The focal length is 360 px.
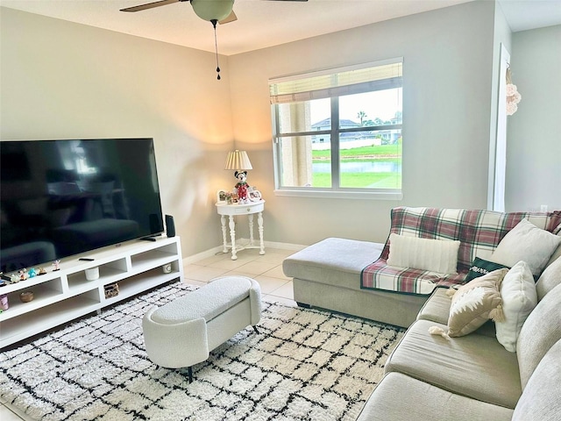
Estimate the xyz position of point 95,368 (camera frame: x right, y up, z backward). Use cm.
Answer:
(-118, -101, -233)

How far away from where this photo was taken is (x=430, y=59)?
3.55 metres

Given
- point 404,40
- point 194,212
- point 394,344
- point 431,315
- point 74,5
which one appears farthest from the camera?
point 194,212

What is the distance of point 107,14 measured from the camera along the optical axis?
308 cm

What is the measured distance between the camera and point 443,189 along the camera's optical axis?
369 centimetres

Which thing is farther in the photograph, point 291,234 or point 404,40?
point 291,234

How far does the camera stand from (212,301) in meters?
2.31

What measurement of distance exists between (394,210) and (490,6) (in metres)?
2.03

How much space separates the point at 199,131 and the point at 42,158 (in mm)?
1948

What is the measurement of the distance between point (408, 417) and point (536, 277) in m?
1.20

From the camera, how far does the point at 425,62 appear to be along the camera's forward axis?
358cm

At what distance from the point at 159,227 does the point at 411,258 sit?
8.29 feet

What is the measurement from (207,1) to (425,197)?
113 inches

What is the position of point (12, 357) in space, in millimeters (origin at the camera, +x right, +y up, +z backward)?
(-1843, -1011, -2500)

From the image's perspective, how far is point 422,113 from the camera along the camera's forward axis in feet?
12.1

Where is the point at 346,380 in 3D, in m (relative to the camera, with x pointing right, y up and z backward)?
(0.38, -0.97, -2.09)

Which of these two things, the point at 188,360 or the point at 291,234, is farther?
the point at 291,234

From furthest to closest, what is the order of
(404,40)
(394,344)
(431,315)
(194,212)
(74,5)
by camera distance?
(194,212)
(404,40)
(74,5)
(394,344)
(431,315)

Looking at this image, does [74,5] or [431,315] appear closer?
[431,315]

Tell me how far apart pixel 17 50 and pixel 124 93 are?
37.2 inches

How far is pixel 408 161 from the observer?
12.6ft

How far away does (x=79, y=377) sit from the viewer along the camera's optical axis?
2246 mm

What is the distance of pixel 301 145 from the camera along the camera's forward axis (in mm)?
4617
